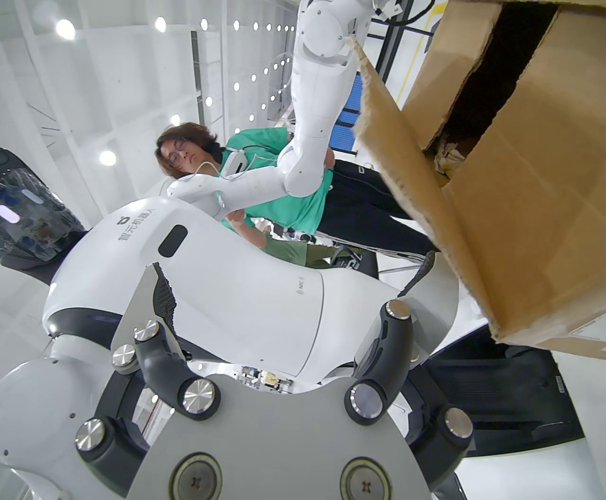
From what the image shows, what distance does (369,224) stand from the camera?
88.4 centimetres

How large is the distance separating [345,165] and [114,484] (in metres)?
1.023

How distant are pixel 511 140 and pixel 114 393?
20.1cm

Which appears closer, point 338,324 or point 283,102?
point 338,324

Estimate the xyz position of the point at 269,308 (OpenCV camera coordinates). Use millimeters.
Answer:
(-34, 105, 376)

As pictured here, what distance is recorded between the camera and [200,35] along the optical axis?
3.680 meters

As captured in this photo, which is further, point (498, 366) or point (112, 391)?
point (498, 366)

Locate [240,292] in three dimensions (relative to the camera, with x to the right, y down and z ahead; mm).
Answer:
(-80, 78, 371)

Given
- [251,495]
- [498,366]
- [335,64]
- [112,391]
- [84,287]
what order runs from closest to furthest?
[251,495] < [112,391] < [84,287] < [335,64] < [498,366]

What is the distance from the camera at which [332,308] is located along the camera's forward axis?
1.268ft

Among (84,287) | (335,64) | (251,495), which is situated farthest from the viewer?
(335,64)

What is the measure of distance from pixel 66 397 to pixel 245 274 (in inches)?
10.12

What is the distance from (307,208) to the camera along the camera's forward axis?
90.1cm

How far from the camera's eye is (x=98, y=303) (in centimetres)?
28.2

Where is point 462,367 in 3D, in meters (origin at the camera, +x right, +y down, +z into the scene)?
(0.508, 0.356, 0.623)

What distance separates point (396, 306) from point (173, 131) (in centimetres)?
111.8

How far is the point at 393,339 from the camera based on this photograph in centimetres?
7.4

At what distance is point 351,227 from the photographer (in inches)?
35.58

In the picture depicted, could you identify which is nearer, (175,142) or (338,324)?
(338,324)

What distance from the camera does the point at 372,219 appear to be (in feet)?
2.896

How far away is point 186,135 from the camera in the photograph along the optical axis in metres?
0.948

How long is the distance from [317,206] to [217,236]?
1.803 ft

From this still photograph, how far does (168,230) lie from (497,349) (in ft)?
2.959
